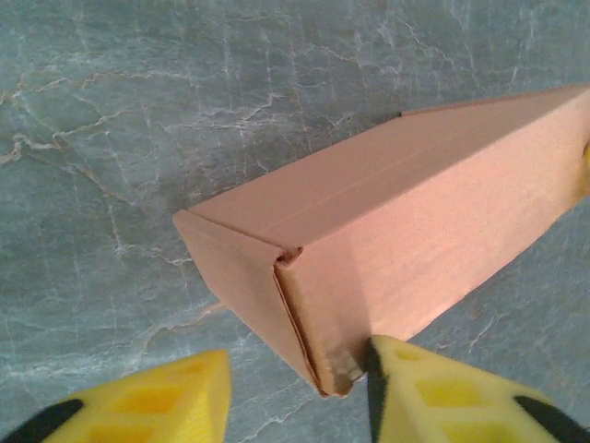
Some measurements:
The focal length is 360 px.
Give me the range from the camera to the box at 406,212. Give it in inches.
3.6 inches

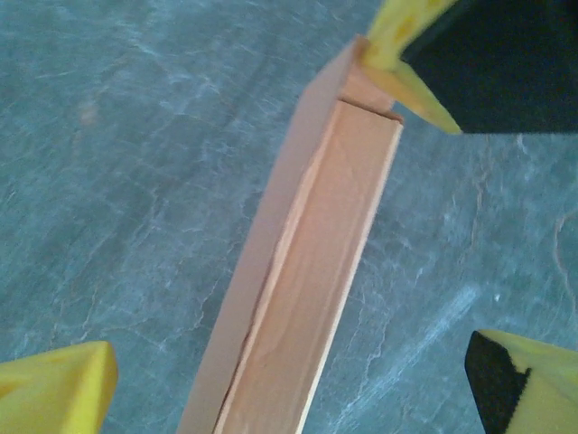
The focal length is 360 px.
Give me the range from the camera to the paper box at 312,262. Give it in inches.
5.0 inches

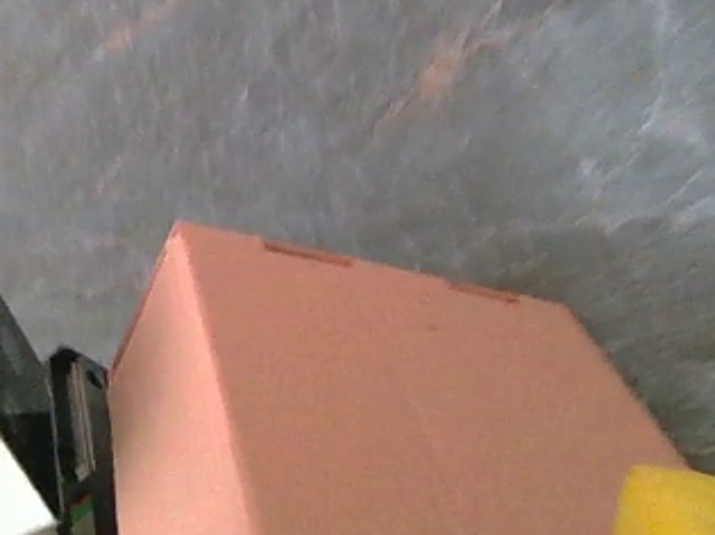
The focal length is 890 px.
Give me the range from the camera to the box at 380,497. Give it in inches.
5.2 inches

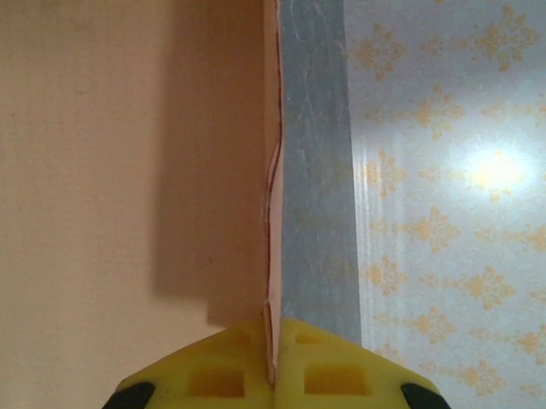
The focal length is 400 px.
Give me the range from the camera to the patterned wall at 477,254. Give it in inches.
18.7 inches

